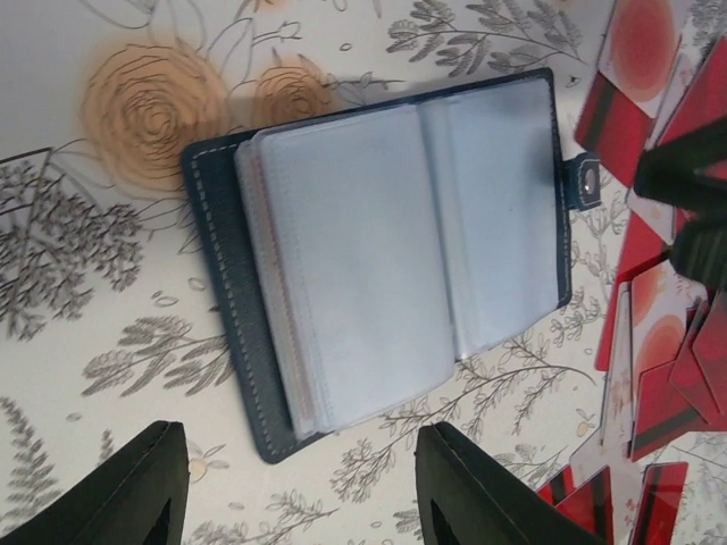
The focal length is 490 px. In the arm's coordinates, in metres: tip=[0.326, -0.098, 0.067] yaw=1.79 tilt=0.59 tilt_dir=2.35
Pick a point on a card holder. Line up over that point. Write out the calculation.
Card holder: pixel (248, 295)
Spot straight below the gripper: (204, 363)
Error right in the picture ≈ 0.012 m
Error up in the picture ≈ 0.021 m
Picture right, in the arm's axes = (cos(yaw), sin(yaw)) = (cos(1.79), sin(1.79)) = (-0.217, 0.976)
Picture up, in the arm's axes = (-sin(yaw), cos(yaw)) = (-0.976, -0.217)
Move = error right × picture right + error up × picture up = 0.012 × (-0.217, 0.976) + 0.021 × (-0.976, -0.217) = (-0.023, 0.007) m
New position = tip + move = (0.326, -0.098) + (-0.023, 0.007) = (0.303, -0.091) m
Length of the move = √((-0.023)² + 0.007²) = 0.024 m
Lined up already (within 0.02 m)? 0.024 ≥ 0.02, so no
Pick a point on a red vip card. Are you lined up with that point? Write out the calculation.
Red vip card: pixel (666, 476)
Spot straight below the gripper: (204, 363)
Error right in the picture ≈ 0.292 m
Error up in the picture ≈ -0.124 m
Picture right, in the arm's axes = (cos(yaw), sin(yaw)) = (cos(1.79), sin(1.79)) = (-0.217, 0.976)
Picture up, in the arm's axes = (-sin(yaw), cos(yaw)) = (-0.976, -0.217)
Move = error right × picture right + error up × picture up = 0.292 × (-0.217, 0.976) + (-0.124) × (-0.976, -0.217) = (0.058, 0.312) m
New position = tip + move = (0.326, -0.098) + (0.058, 0.312) = (0.384, 0.214) m
Length of the move = √(0.058² + 0.312²) = 0.317 m
Lined up (within 0.02 m)? 0.317 ≥ 0.02, so no
